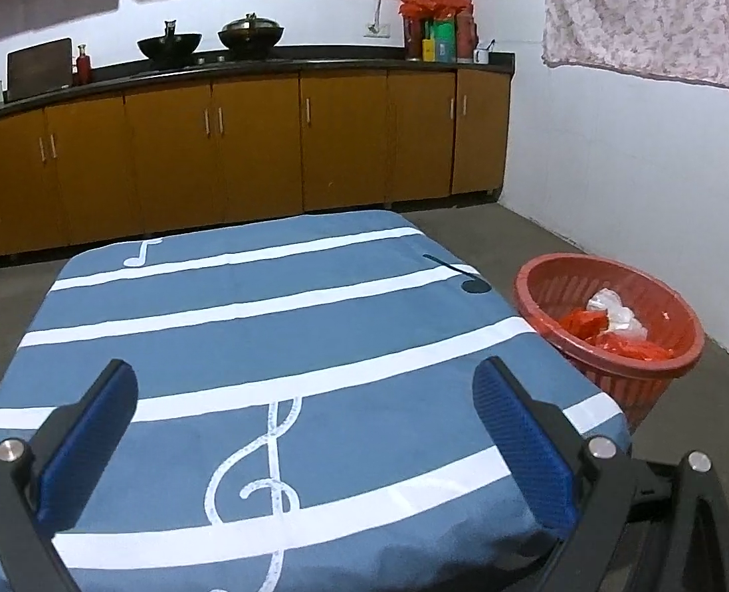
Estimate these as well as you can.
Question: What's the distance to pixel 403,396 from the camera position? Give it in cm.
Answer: About 33.9 centimetres.

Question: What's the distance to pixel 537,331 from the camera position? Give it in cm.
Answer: About 42.9 centimetres.

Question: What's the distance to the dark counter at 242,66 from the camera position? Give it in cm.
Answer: About 144.8 centimetres.

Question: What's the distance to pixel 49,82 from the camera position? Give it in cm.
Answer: About 147.2 centimetres.

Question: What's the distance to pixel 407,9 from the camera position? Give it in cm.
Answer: About 194.0 centimetres.

